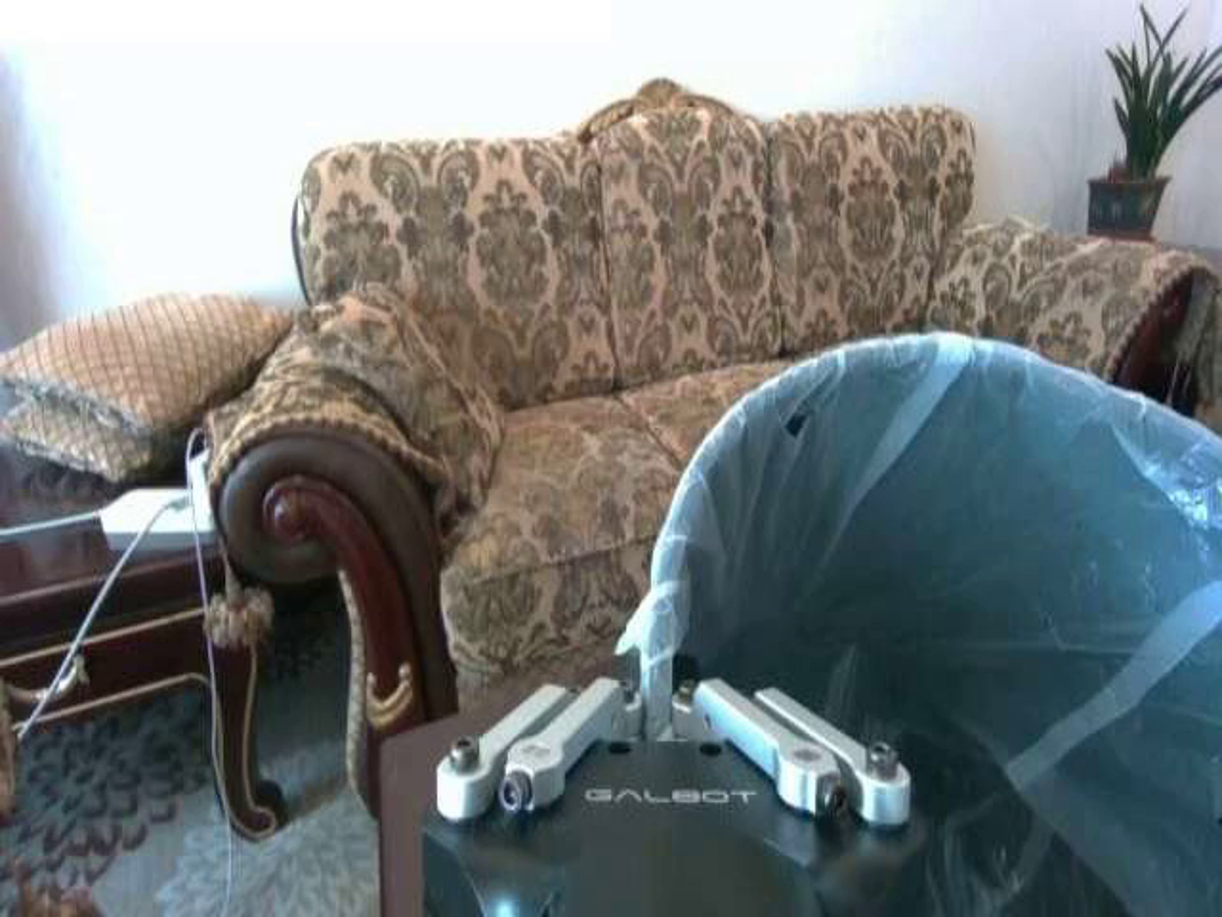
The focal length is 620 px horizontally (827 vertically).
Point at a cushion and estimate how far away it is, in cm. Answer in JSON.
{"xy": [134, 363], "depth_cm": 124.3}
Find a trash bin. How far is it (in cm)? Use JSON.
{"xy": [955, 631], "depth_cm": 26.7}
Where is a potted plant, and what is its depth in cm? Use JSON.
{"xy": [1156, 115], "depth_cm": 235.1}
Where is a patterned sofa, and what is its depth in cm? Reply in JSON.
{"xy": [631, 306], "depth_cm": 175.0}
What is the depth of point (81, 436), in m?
1.245
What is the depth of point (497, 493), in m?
1.255
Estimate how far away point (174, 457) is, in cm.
125.2
